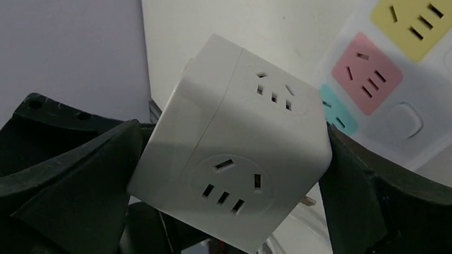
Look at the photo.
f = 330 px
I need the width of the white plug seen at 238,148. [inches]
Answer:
About 2.3 in across.
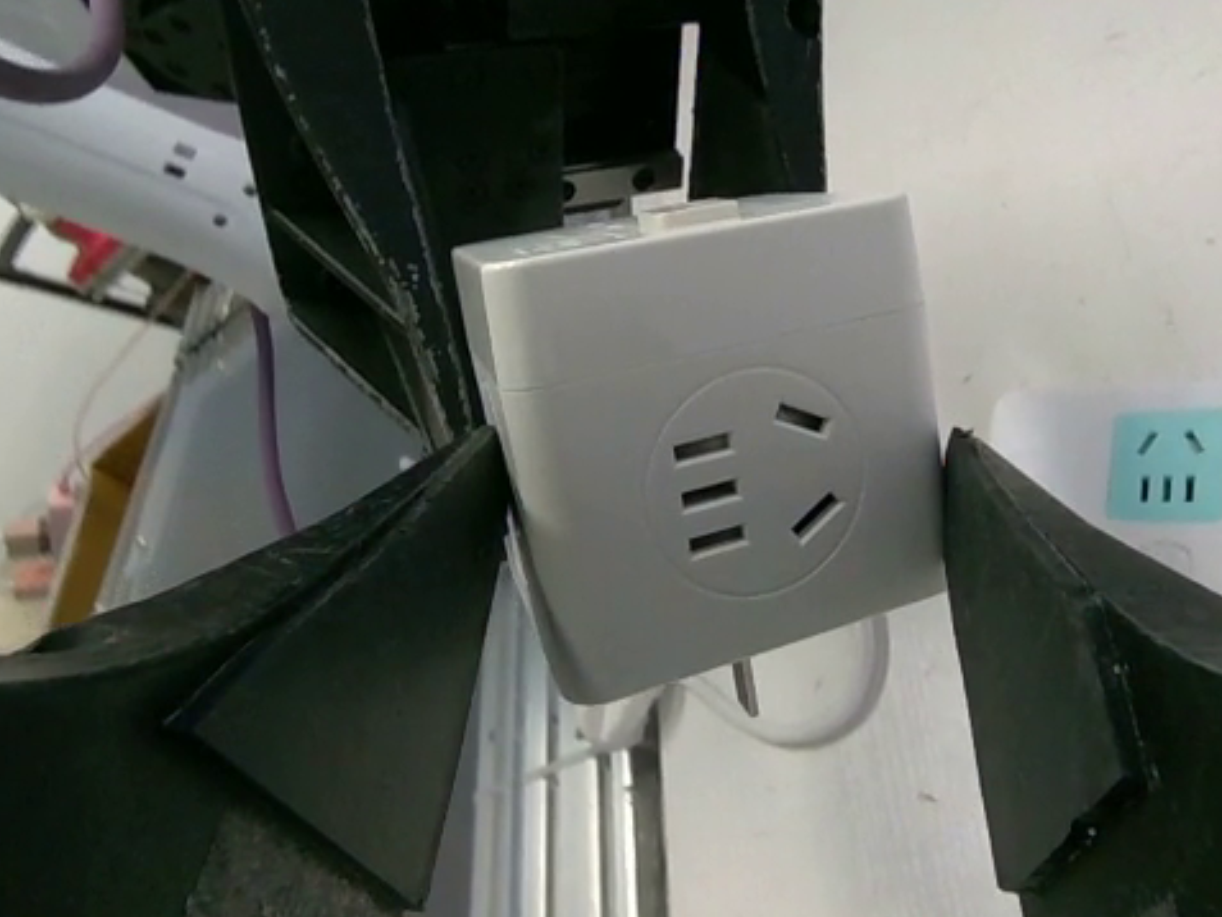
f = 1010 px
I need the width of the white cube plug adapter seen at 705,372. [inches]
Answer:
About 2.2 in across.
